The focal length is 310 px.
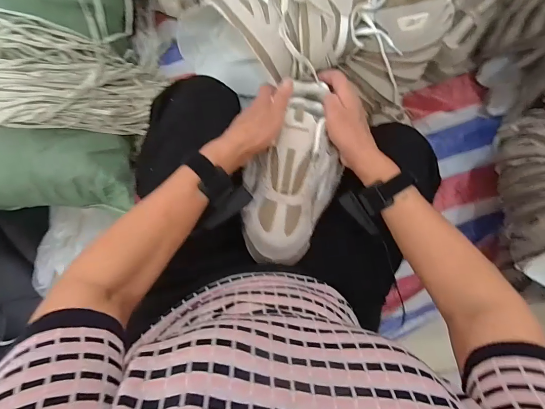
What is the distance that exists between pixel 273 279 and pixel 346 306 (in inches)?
4.35

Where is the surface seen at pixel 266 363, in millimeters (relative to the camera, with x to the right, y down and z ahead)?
(-4, 110, 218)

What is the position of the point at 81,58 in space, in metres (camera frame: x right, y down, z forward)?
(-0.393, -0.299, 0.647)

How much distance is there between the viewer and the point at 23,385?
19.1 cm

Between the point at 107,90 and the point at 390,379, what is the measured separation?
2.475 ft

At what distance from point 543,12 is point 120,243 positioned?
2.600ft

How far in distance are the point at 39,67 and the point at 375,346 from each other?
719 mm

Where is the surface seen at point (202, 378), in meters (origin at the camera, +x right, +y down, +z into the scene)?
(-0.043, 0.108, 0.195)

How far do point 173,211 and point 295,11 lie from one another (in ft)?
0.94

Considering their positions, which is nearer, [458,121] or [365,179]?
[365,179]

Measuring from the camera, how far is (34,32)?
0.58 m

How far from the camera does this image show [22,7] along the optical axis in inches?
22.82

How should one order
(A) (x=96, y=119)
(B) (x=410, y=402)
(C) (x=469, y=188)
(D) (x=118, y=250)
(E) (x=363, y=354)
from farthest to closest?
1. (C) (x=469, y=188)
2. (A) (x=96, y=119)
3. (D) (x=118, y=250)
4. (E) (x=363, y=354)
5. (B) (x=410, y=402)

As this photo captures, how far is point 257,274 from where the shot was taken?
1.371 ft

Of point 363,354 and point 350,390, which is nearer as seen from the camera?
point 350,390

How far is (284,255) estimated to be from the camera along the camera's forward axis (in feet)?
1.44

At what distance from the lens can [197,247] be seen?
478 millimetres

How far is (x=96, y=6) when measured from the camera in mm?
683

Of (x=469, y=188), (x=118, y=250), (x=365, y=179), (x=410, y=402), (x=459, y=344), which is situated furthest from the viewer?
(x=469, y=188)

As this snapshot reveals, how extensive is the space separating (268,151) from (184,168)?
123 mm

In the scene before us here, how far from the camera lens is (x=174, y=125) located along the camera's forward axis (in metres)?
0.44

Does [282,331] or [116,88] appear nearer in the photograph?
[282,331]

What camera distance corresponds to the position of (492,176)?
72.5 centimetres
